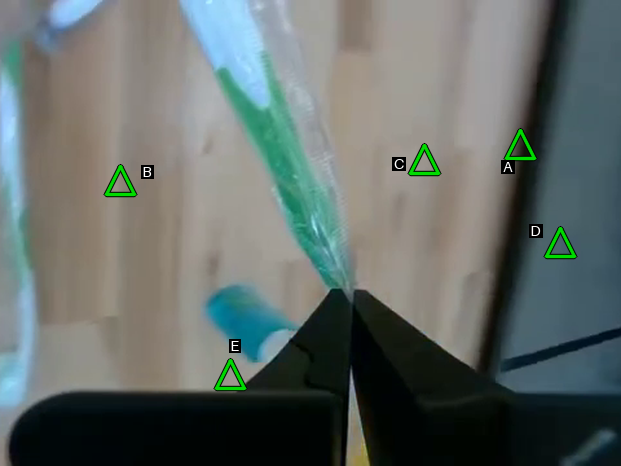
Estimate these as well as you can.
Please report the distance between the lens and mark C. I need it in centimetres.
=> 35cm
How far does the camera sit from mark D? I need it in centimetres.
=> 211cm
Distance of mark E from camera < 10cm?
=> no
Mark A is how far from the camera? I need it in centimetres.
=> 41cm
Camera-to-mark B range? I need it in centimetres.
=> 23cm
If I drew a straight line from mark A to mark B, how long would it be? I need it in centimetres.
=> 36cm
